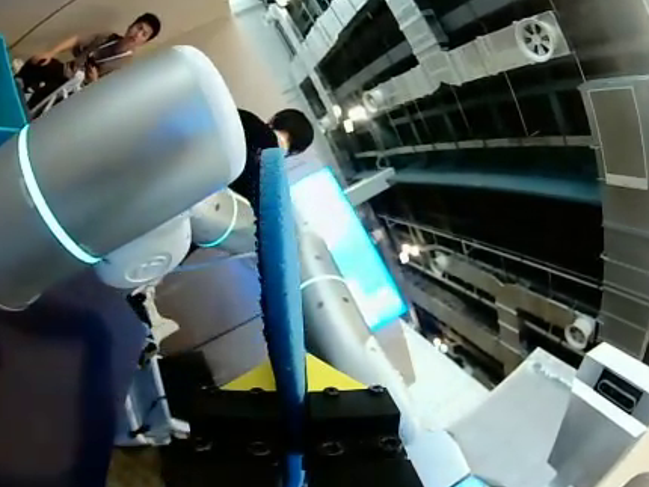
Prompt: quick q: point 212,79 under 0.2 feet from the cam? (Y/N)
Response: N

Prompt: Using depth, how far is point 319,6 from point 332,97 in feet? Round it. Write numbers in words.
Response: Six feet

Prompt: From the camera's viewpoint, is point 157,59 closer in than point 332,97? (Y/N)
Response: Y

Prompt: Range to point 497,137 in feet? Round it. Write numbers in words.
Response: Twelve feet

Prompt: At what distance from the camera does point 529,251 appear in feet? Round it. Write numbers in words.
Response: Twelve feet

